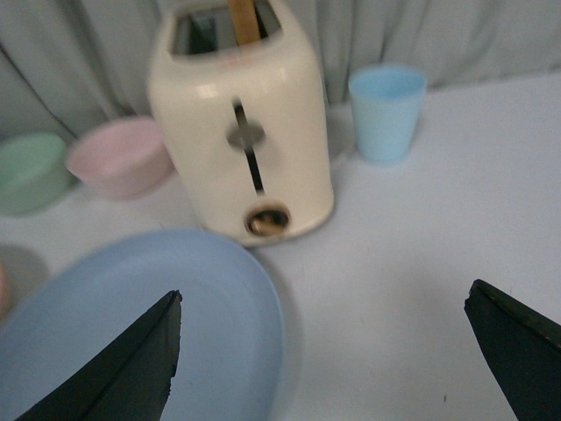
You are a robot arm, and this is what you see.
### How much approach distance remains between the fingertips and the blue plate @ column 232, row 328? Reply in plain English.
The blue plate lies ahead of the gripper tips, along the gripper axis, by 13.7 cm.

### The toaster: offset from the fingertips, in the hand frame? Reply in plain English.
Getting the fingertips onto the toaster requires moving 3.8 cm left, 1.2 cm up and 16.8 cm forward.

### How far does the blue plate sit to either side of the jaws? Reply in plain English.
For the fingers to line up with the blue plate, the hand should shift 5.0 cm left.

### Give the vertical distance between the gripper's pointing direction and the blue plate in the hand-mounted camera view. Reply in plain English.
In the gripper frame, the vertical correction needed to align with the blue plate is 16.7 cm down.

